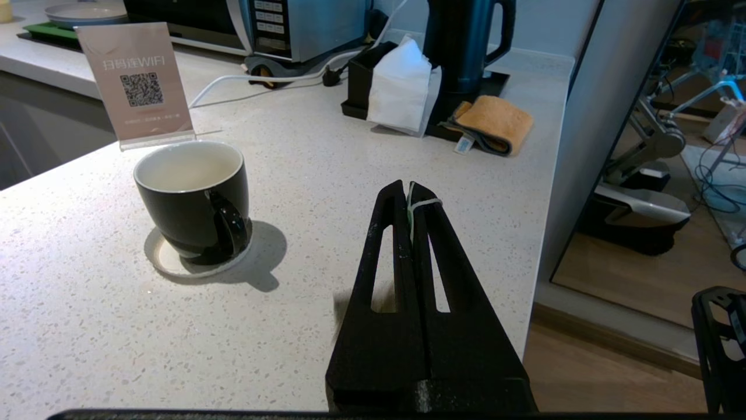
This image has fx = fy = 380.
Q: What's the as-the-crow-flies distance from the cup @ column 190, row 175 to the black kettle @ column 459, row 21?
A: 549 mm.
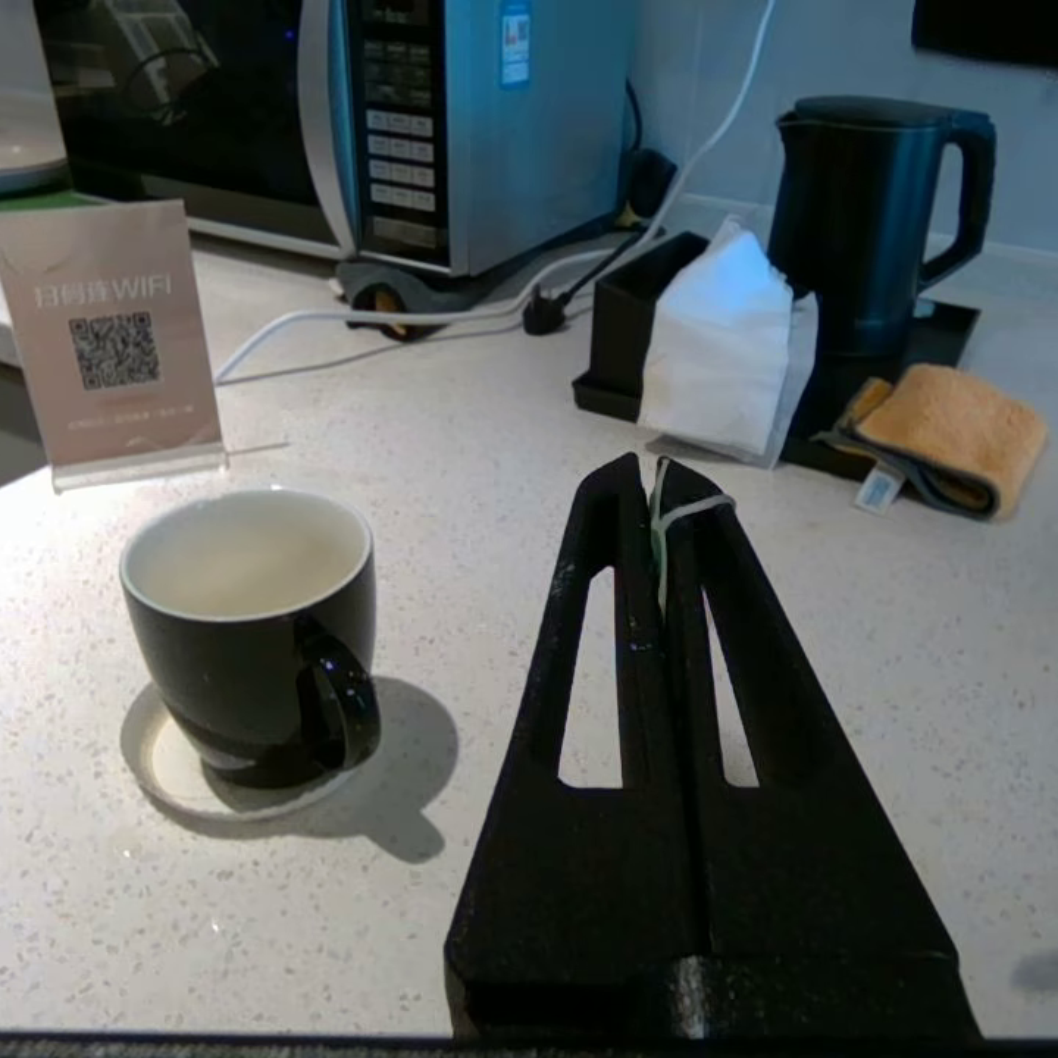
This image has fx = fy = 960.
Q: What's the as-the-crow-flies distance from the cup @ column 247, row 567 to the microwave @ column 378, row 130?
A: 517 mm.
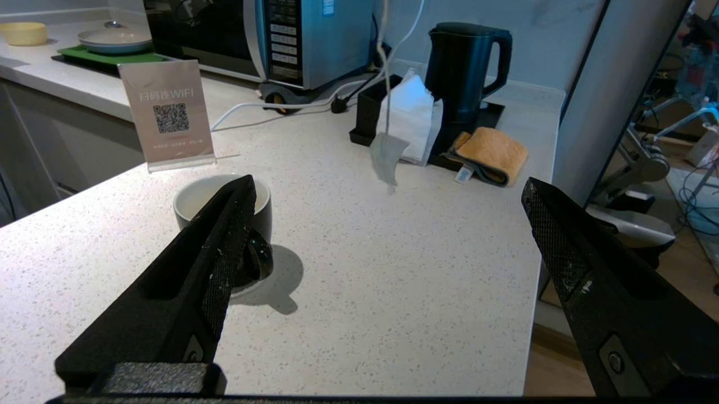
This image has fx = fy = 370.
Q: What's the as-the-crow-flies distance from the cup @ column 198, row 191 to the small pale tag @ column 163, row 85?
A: 234 mm.
